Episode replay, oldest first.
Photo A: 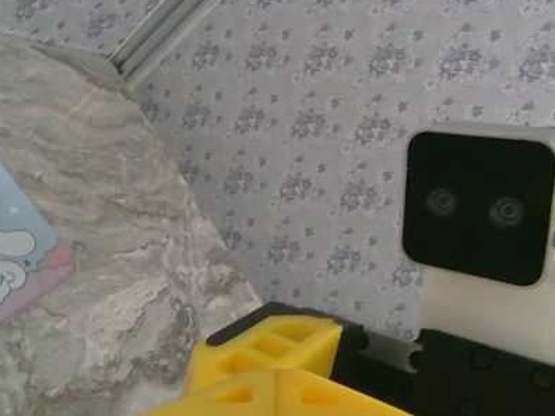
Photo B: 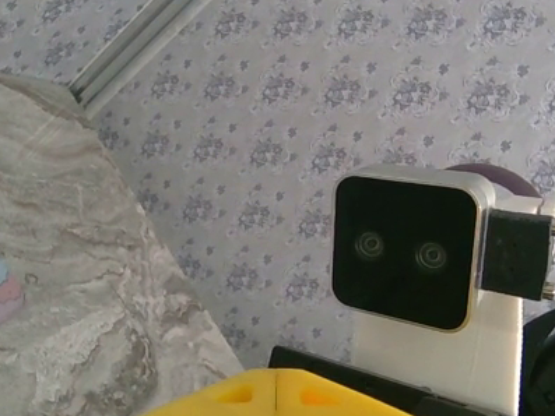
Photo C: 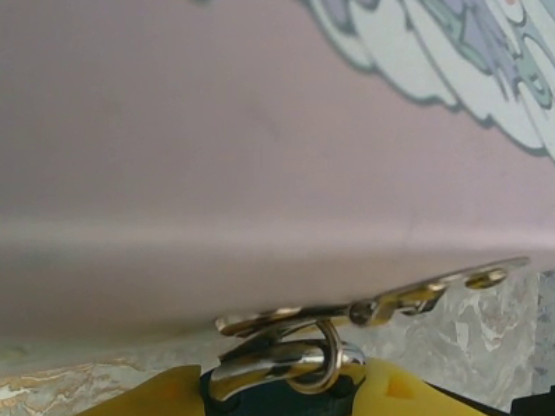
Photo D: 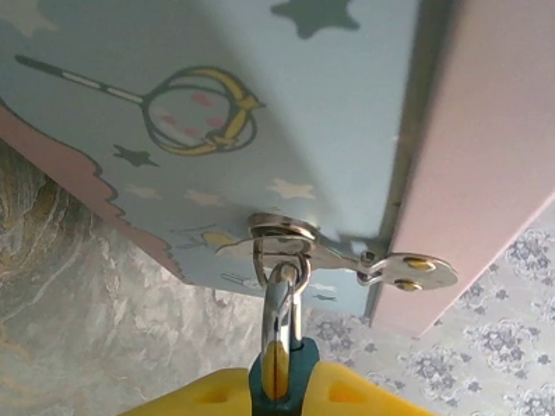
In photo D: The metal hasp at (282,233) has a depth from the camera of 0.093 m.
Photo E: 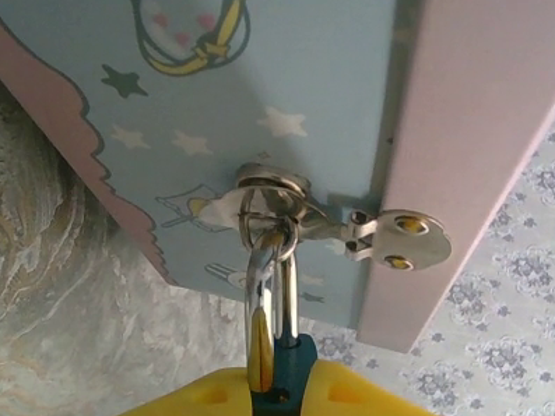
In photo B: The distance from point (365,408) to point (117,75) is 0.794 m.
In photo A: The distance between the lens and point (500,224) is 0.150 m.
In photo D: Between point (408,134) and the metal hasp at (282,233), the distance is 0.036 m.
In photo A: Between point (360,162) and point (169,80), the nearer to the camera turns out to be point (360,162).
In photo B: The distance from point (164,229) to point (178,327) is 0.206 m.
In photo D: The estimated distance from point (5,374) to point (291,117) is 0.111 m.
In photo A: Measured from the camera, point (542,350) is 0.153 m away.
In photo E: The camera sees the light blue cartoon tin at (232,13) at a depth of 0.055 m.
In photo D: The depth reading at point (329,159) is 0.072 m.
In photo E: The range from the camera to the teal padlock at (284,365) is 0.084 m.
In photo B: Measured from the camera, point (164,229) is 0.799 m away.
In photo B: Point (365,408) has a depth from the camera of 0.076 m.
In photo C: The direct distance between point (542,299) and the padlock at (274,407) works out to 0.651 m.
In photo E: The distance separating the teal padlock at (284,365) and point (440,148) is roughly 0.041 m.
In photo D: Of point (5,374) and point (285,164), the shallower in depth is point (285,164).
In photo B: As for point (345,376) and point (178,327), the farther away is point (178,327).
